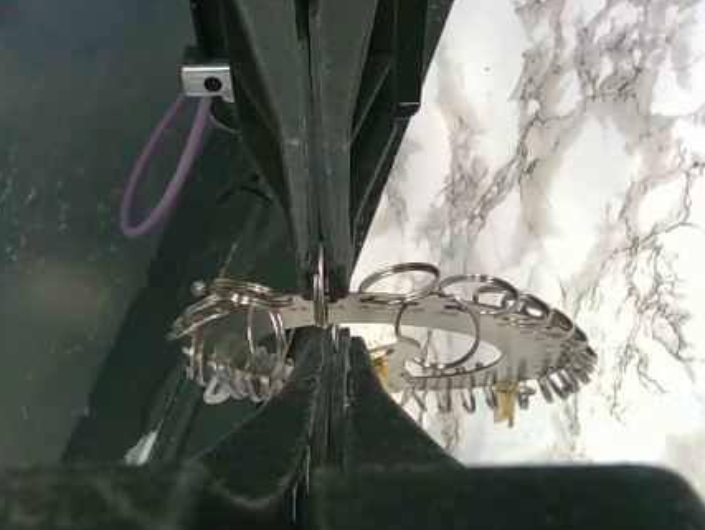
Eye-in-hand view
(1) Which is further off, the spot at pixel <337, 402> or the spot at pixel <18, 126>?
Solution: The spot at pixel <18, 126>
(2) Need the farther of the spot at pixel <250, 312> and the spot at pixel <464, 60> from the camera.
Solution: The spot at pixel <464, 60>
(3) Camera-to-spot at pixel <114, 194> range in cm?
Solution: About 53.6cm
